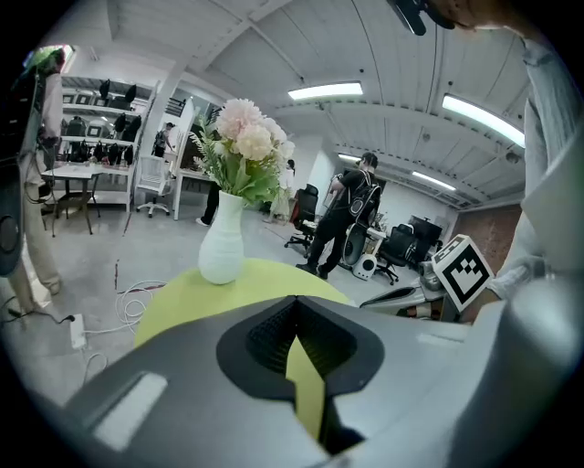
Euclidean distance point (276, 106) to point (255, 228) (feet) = 10
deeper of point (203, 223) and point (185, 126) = point (185, 126)
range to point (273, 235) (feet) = 9
